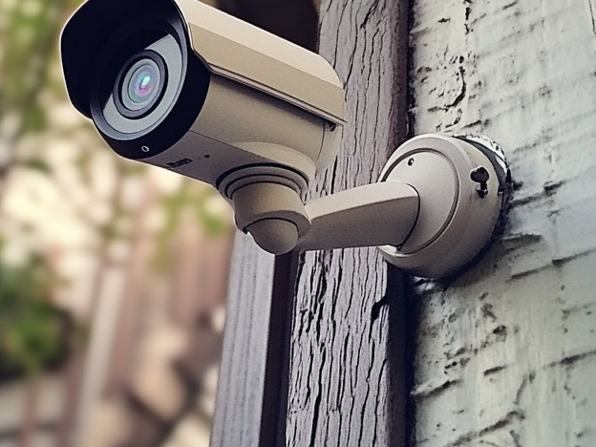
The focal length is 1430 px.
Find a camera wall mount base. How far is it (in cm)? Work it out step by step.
Position in the image: (393, 208)
Endpoints: (241, 227), (504, 192)
Apparent size = sqrt((504 - 241)**2 + (227 - 192)**2) = 265 px
Real size ~ 11.6 cm
Distance from the camera = focal length * real size / apparent size = 1430 * 11.6 / 265 = 62.6 cm
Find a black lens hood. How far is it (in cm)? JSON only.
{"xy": [109, 41], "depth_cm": 63.5}
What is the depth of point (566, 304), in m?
0.585
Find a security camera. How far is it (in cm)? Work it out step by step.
Position in the image: (260, 129)
Endpoints: (65, 27), (483, 243)
Apparent size = sqrt((483 - 65)**2 + (243 - 27)**2) = 471 px
Real size ~ 19.9 cm
Distance from the camera = focal length * real size / apparent size = 1430 * 19.9 / 471 = 60.4 cm
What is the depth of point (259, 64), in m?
0.589
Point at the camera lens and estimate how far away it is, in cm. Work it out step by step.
Position in the image: (140, 83)
Endpoints: (128, 117), (154, 52)
Apparent size = sqrt((154 - 128)**2 + (117 - 52)**2) = 70 px
Real size ~ 3.0 cm
Distance from the camera = focal length * real size / apparent size = 1430 * 3.0 / 70 = 61.3 cm
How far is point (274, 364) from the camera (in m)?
0.708
